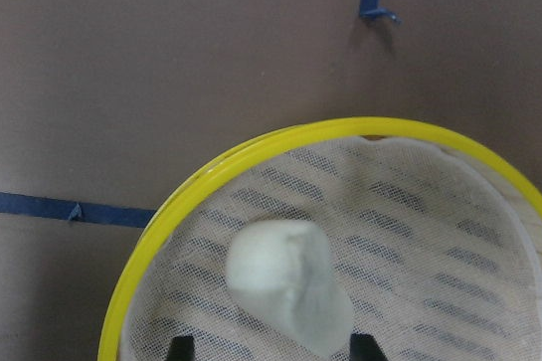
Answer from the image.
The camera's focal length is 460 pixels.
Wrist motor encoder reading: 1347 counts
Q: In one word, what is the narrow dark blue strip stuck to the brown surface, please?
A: Tape
Q: open gripper how much for the bun @ x=288, y=285?
A: 4.7 centimetres
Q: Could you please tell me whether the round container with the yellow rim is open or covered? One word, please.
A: Open
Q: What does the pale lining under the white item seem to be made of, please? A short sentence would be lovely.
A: It seems to be made of a thin woven fabric or mesh.
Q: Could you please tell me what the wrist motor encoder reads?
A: It reads 1347 counts.
Q: Next: overall length of the bun @ x=288, y=285.
A: 6.7 centimetres
